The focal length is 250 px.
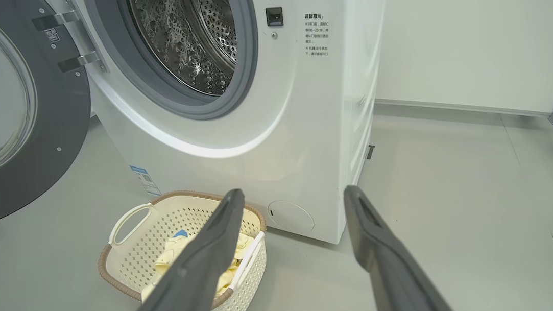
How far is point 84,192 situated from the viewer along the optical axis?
864 millimetres

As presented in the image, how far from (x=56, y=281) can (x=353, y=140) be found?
2.461 ft

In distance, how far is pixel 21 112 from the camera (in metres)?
0.437

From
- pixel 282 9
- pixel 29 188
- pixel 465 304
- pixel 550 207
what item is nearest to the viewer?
pixel 282 9

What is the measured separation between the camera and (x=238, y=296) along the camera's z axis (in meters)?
0.405

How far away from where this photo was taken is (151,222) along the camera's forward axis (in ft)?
1.852

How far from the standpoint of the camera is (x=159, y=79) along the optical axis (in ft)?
1.744

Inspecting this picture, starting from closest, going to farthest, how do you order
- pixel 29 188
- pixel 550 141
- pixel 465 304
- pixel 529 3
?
pixel 465 304 → pixel 29 188 → pixel 529 3 → pixel 550 141

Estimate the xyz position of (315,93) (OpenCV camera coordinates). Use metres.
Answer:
(0.054, -0.084, 0.345)

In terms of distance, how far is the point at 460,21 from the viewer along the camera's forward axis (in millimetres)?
710

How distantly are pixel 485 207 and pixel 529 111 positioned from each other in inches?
18.20

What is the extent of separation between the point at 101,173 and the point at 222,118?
0.708 metres

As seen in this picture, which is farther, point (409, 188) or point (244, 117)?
point (409, 188)

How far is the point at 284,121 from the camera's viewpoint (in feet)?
1.298

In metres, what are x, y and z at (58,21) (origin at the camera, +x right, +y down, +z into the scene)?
(-0.375, -0.231, 0.451)

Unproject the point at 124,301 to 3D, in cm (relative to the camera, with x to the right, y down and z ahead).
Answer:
(-32.0, 30.8, 54.0)

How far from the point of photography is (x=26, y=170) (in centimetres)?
46.2

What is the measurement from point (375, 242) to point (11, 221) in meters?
1.136

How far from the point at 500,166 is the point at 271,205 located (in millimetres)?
688

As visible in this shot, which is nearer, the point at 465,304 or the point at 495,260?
the point at 465,304

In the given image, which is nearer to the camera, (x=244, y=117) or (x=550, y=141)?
(x=244, y=117)

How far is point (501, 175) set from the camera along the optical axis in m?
0.661

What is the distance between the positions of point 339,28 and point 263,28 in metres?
0.108
